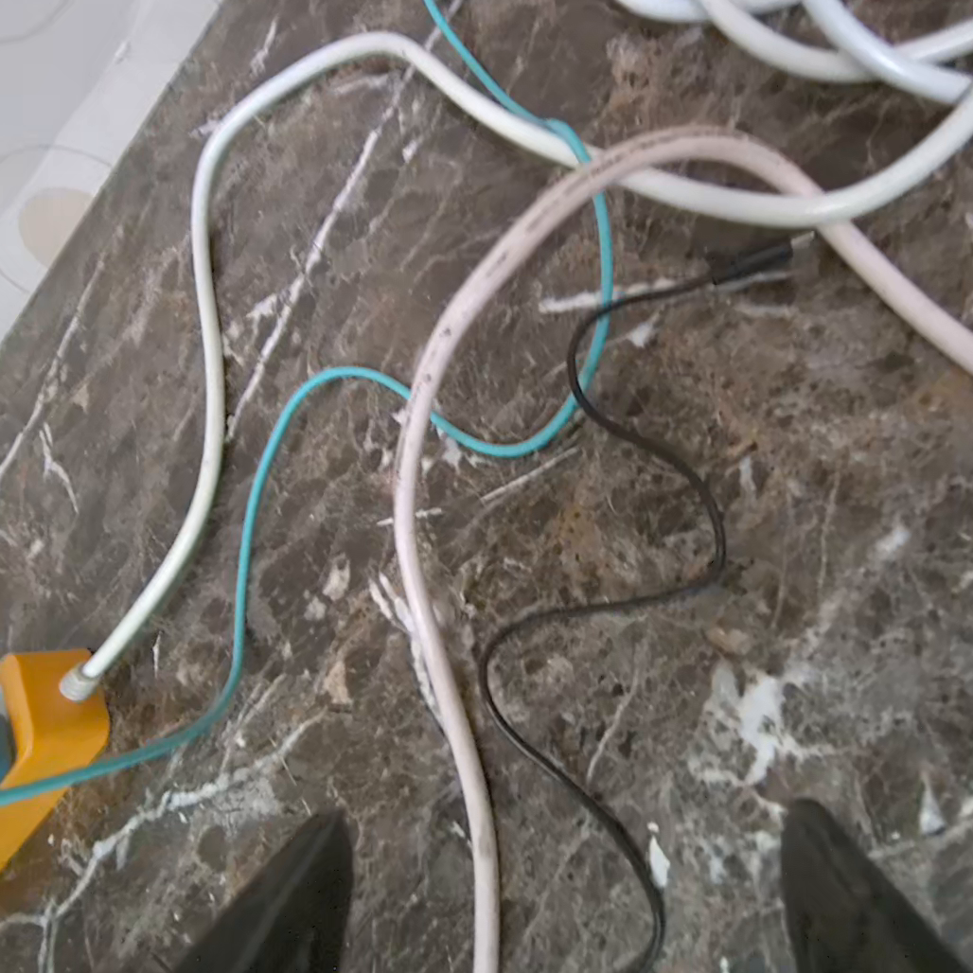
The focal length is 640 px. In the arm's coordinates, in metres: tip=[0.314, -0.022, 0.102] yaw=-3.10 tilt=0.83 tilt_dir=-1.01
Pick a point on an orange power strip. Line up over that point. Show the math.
Orange power strip: pixel (35, 748)
Spot straight below the gripper: (719, 743)
Error right in the picture ≈ -0.281 m
Error up in the picture ≈ -0.016 m
Picture right, in the arm's axes = (cos(yaw), sin(yaw)) = (cos(-3.10), sin(-3.10)) = (-0.999, -0.042)
Picture up, in the arm's axes = (-sin(yaw), cos(yaw)) = (0.042, -0.999)
Move = error right × picture right + error up × picture up = -0.281 × (-0.999, -0.042) + (-0.016) × (0.042, -0.999) = (0.280, 0.028) m
New position = tip + move = (0.314, -0.022) + (0.280, 0.028) = (0.594, 0.006) m
Length of the move = √(0.280² + 0.028²) = 0.281 m
Lined up before the move (within 0.02 m)? 0.281 ≥ 0.02, so no
